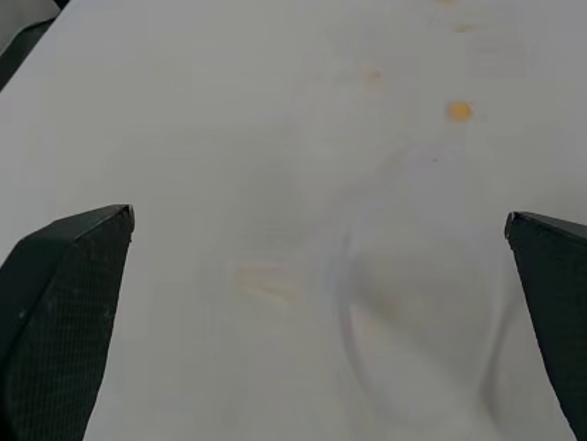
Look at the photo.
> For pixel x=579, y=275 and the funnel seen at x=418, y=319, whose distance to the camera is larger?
The funnel seen at x=418, y=319.
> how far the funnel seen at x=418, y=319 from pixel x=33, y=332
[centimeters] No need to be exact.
12 centimeters.
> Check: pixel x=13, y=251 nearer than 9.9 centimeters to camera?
Yes.
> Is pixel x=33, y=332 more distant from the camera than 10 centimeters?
No.
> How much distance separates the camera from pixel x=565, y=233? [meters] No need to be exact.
0.09 meters.
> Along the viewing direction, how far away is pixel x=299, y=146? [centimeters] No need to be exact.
22 centimeters.
